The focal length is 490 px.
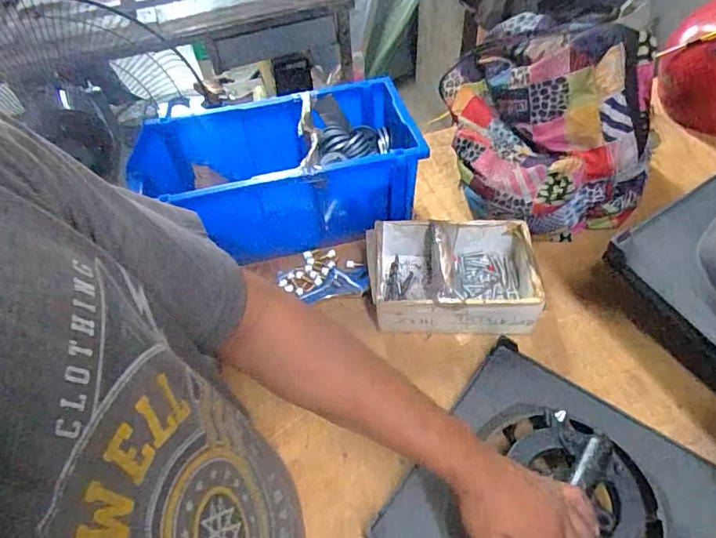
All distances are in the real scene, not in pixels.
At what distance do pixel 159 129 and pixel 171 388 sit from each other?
60.0 centimetres

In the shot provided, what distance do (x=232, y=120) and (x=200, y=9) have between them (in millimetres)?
976

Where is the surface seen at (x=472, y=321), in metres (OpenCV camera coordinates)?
(0.155, 0.071, 0.660)

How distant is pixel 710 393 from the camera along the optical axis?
2.008 ft

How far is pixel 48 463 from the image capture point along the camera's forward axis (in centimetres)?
20.9

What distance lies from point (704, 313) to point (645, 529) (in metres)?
0.22

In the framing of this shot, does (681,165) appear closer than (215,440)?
No

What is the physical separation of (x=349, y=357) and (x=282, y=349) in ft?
0.19

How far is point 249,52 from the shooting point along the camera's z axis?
1.57 metres

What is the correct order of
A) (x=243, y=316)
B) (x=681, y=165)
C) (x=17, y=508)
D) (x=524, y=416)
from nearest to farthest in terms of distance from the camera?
(x=17, y=508) < (x=243, y=316) < (x=524, y=416) < (x=681, y=165)

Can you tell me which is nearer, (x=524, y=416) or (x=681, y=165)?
(x=524, y=416)

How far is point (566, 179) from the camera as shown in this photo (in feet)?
2.18

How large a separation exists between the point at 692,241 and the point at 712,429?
0.23 meters

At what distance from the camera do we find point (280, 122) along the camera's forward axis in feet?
2.58

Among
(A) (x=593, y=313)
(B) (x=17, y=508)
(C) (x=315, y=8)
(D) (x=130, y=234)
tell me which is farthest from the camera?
(C) (x=315, y=8)

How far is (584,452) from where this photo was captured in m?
0.48

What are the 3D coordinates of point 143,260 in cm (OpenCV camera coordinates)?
(-13.5, -0.5, 30.7)

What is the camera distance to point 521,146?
2.442 ft

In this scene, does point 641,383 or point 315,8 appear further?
point 315,8

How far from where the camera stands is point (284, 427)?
0.61m

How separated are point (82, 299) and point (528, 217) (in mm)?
619

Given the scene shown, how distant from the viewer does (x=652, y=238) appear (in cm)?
55.7

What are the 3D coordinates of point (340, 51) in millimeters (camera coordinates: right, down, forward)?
(-63, -776, 1744)
